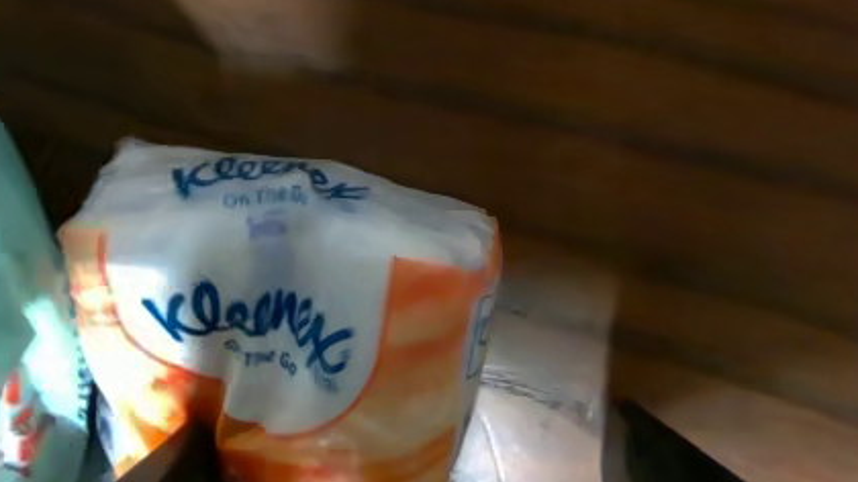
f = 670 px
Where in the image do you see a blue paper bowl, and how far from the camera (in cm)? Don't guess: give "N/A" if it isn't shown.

N/A

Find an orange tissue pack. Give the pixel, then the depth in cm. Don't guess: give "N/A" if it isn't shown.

[295, 352], 8 cm

